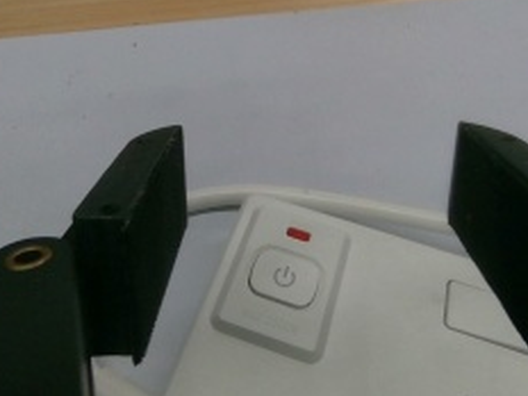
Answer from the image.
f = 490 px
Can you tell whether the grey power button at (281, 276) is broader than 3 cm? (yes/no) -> No.
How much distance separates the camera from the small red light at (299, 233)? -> Close to 14.1 cm.
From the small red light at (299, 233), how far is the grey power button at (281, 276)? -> Best guess: 1.4 cm.
